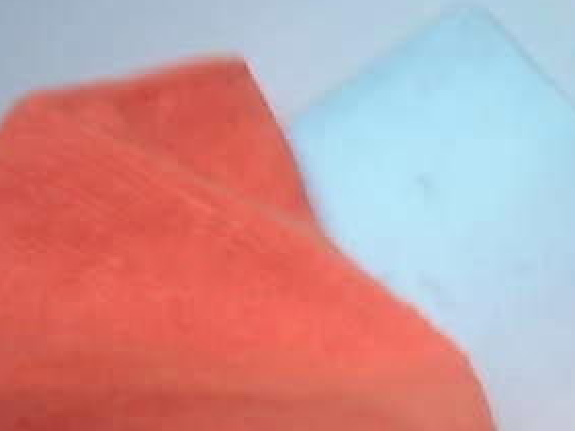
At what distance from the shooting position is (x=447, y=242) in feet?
0.890

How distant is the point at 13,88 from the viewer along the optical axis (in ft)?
1.119

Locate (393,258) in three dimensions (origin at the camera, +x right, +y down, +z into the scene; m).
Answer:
(0.031, 0.013, 0.272)

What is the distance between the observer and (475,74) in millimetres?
289

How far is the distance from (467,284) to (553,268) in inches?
1.01

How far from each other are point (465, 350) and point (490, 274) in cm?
2.4

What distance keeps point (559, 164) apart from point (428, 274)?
0.053m

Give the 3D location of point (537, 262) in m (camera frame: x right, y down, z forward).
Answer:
(0.072, 0.013, 0.264)

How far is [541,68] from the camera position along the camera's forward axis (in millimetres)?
308

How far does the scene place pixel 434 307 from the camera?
26.5 cm

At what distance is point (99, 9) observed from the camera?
0.347 metres

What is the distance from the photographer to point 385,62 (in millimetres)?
296

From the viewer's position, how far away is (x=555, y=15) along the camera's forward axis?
315 millimetres

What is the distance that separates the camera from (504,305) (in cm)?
26.1

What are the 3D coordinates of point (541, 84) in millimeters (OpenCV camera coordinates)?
(78, -41, 284)
